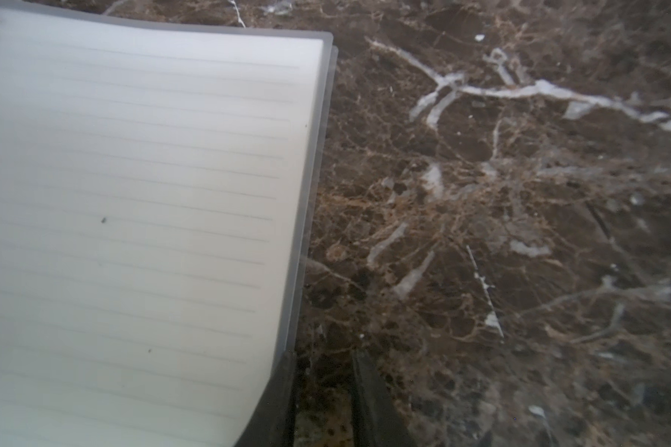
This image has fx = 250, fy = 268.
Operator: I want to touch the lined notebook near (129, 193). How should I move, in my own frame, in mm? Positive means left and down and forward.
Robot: (89, -47, 47)
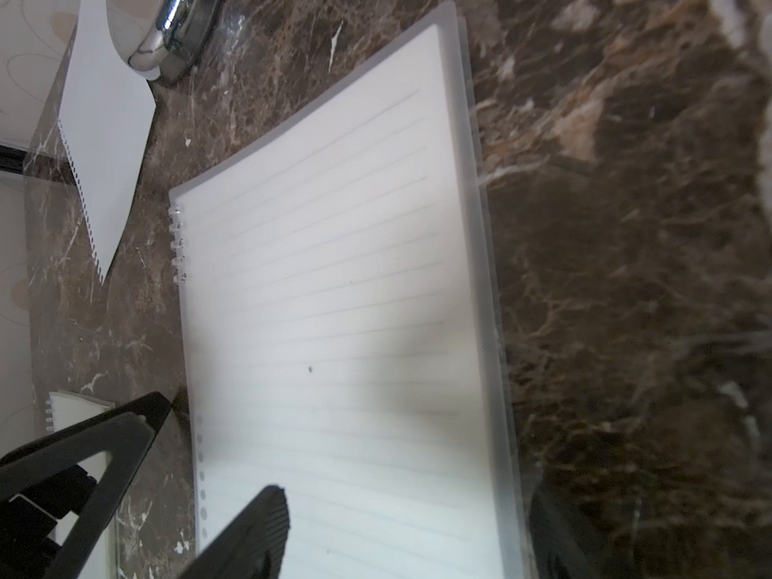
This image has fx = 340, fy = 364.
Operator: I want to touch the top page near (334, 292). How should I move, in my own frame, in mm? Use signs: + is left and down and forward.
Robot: (32, -28, 68)
